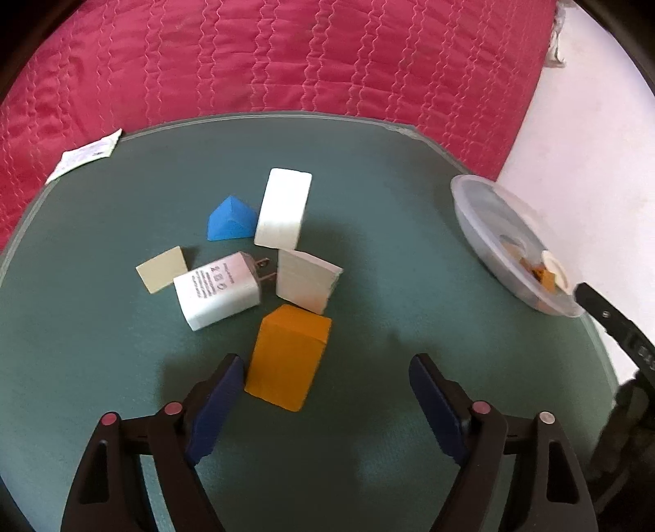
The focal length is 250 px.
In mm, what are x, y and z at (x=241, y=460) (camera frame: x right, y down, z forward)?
(-41, 82, 94)

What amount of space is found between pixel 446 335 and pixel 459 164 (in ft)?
1.342

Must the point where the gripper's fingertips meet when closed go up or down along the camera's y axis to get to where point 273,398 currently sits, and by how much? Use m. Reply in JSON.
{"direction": "down", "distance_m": 0.018}

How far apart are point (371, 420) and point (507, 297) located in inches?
7.03

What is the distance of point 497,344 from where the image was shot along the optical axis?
16.3cm

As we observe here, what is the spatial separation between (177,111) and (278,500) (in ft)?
1.750

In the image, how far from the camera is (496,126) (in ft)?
1.801

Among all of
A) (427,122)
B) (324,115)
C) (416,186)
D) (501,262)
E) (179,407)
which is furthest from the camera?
(427,122)

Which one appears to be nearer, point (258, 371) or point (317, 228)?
point (258, 371)

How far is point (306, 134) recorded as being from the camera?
0.323 m

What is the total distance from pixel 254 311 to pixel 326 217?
0.348ft

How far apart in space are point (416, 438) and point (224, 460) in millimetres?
100

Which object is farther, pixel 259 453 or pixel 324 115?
pixel 324 115

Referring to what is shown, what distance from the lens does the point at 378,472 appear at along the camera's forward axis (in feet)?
0.330

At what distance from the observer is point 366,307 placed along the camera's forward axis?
161mm

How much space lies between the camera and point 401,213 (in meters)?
0.236

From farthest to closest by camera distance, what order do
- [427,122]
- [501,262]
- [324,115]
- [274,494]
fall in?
[427,122] > [324,115] > [501,262] > [274,494]

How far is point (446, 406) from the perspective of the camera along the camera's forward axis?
0.072 metres

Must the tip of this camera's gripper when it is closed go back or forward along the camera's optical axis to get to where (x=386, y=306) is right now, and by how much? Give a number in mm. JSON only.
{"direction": "forward", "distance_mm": 34}

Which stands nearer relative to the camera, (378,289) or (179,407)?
(179,407)

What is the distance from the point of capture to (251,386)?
0.365 feet

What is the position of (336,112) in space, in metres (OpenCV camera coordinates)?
(0.014, -0.363, 0.433)

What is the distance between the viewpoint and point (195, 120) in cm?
32.2

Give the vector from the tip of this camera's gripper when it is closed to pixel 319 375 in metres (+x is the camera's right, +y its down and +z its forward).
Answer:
(-0.005, 0.012, -0.002)

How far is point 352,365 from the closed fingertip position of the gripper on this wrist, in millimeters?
17

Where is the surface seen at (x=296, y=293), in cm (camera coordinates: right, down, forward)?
(-1.9, 0.3, 14.2)

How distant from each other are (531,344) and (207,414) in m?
0.246
